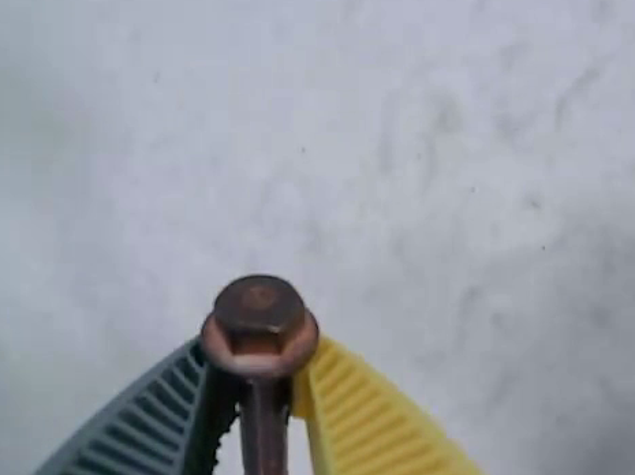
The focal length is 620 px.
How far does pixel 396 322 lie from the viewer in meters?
0.215

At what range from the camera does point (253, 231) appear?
0.203 meters

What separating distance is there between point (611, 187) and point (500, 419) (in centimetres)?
9.1

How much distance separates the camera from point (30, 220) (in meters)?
0.200

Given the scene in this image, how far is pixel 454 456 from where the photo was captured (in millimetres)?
94

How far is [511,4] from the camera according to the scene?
0.182 metres

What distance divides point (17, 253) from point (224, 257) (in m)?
0.069

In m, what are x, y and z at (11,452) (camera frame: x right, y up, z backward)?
(-0.115, -0.081, -0.228)

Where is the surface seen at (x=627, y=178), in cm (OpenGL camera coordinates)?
(9.8, 1.9, -20.1)

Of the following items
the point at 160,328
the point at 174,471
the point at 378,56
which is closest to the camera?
the point at 174,471

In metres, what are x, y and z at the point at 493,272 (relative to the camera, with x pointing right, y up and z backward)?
(0.059, -0.012, -0.210)

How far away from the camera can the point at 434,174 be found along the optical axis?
0.650 feet

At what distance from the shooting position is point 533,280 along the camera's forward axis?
0.694 feet

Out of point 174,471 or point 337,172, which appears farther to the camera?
point 337,172

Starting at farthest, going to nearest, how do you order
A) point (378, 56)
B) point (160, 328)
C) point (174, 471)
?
point (160, 328) > point (378, 56) > point (174, 471)

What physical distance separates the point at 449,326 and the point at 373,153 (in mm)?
68

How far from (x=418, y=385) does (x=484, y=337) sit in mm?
29

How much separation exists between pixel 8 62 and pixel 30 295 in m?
0.077

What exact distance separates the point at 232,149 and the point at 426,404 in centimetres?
11.6

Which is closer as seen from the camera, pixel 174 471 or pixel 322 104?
pixel 174 471

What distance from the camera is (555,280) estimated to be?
0.212m

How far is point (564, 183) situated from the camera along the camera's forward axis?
201 millimetres

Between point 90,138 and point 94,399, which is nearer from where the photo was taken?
point 90,138
